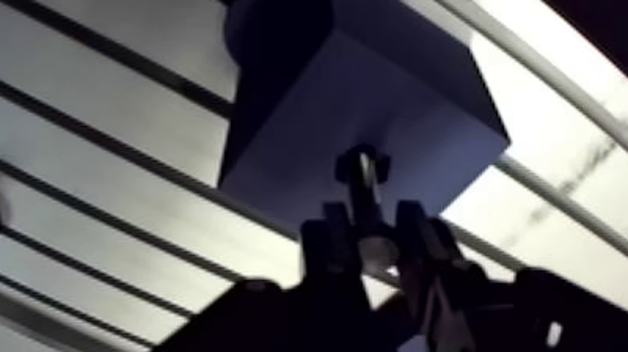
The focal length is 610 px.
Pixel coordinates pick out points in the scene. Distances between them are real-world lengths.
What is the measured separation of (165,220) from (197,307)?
0.245 feet

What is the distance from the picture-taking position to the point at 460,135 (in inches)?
7.68

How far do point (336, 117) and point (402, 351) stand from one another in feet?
0.63

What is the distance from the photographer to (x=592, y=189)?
30.1 centimetres

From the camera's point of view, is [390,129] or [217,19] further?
[217,19]

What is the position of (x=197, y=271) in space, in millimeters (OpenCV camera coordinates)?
(-68, 56, 345)

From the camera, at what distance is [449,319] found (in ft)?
0.41

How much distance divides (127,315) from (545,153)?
0.896 ft

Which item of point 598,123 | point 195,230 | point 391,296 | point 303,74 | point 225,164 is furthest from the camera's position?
point 391,296

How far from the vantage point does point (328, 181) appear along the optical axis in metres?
0.21

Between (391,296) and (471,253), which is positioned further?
(391,296)

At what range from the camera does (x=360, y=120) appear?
19.2 centimetres

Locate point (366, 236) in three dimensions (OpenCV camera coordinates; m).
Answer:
(0.015, 0.017, 0.173)

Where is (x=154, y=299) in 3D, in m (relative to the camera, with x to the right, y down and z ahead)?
(-0.100, 0.079, 0.368)

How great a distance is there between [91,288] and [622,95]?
1.064 feet

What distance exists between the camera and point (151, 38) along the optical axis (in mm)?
249

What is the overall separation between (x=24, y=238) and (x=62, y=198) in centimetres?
5.1

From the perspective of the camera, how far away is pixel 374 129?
0.638 ft

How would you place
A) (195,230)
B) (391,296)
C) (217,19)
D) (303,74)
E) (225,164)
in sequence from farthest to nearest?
(391,296) → (195,230) → (217,19) → (225,164) → (303,74)

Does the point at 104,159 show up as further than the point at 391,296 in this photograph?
No

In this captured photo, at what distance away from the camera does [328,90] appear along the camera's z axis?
0.607ft

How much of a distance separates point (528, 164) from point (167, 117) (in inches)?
7.04

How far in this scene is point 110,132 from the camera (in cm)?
28.1
